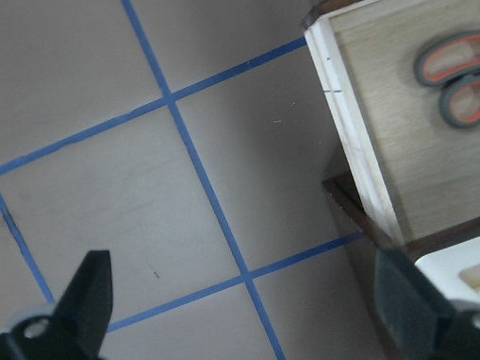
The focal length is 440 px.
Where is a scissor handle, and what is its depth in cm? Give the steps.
Position in the image: (470, 52)
Edges: (452, 36), (464, 72)
Size in the image = √((464 − 452)² + (72 − 36)²) = 38 px
True size ≈ 3.3 cm
Distance = focal length × true size / size in the image = 440 × 3.3 / 38 = 38.2 cm
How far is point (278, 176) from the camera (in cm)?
51.7
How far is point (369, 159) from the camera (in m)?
0.339
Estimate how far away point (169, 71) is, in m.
0.504
